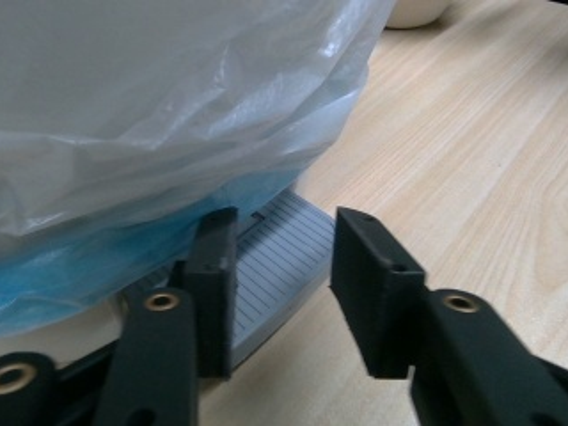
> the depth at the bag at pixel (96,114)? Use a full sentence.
The picture puts the bag at pixel (96,114) at a depth of 0.059 m.
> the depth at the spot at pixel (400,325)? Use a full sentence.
The picture puts the spot at pixel (400,325) at a depth of 0.075 m.
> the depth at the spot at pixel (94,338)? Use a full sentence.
The picture puts the spot at pixel (94,338) at a depth of 0.126 m.
